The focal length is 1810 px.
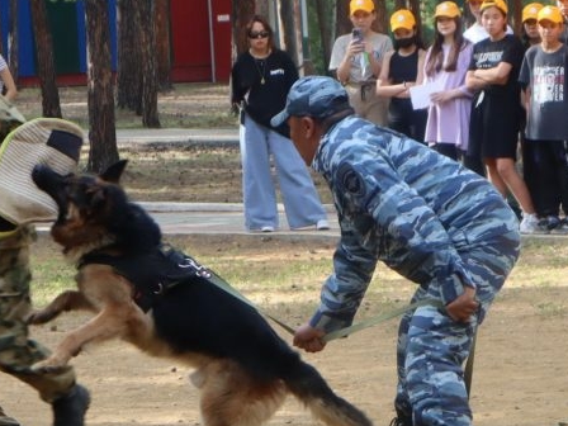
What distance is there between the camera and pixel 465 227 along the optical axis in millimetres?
6496

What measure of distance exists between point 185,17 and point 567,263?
130 feet

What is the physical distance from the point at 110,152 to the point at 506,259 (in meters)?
16.2

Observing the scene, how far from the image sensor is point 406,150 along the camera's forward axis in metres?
6.56

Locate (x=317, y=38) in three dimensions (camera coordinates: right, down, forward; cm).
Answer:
(109, -562, 5854)

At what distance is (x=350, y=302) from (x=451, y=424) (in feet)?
2.11

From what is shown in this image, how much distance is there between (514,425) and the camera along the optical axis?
28.0ft

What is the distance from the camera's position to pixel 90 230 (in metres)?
7.21

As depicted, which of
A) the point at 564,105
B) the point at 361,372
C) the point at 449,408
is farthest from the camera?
the point at 564,105

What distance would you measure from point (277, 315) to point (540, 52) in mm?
4449

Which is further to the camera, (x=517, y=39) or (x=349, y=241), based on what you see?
(x=517, y=39)

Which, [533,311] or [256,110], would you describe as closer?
[533,311]

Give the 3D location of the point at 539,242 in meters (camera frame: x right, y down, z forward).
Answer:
(2.16, 0.25, 15.24)

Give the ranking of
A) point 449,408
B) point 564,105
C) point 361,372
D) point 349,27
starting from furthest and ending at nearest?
point 349,27 → point 564,105 → point 361,372 → point 449,408

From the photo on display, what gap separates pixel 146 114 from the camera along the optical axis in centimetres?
3337

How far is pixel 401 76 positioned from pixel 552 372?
21.4ft

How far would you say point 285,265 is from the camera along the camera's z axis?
1464cm

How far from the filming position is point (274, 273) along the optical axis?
560 inches

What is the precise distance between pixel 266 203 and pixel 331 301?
32.9 ft

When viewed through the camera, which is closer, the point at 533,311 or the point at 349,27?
the point at 533,311

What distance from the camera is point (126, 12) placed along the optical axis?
36454mm

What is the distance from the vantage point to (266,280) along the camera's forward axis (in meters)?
13.8

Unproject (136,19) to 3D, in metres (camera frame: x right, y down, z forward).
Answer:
(-2.92, -3.83, 36.19)
